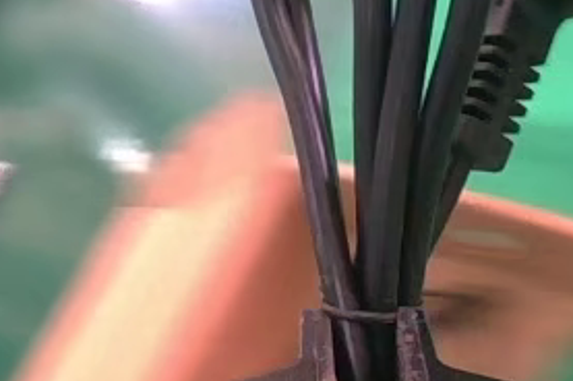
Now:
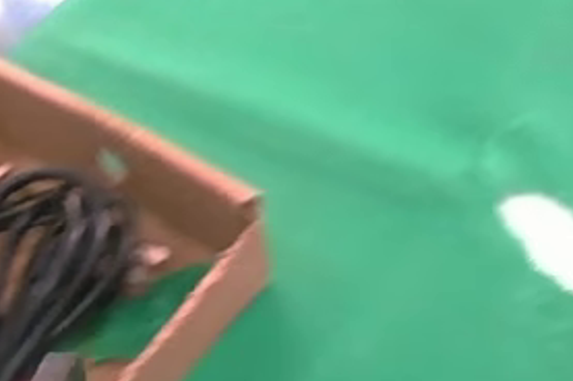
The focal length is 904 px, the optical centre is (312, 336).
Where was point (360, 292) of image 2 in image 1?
out of view
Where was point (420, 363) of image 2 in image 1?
out of view
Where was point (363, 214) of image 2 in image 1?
out of view
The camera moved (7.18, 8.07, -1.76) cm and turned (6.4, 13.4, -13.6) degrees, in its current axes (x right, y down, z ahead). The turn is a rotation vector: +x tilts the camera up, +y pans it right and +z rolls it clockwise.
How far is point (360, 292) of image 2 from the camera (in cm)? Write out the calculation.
In image 1: out of view, so can't triangulate
Estimated depth ≈ 38.9 cm
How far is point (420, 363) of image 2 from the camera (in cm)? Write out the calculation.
In image 1: out of view, so can't triangulate
Estimated depth ≈ 37.0 cm
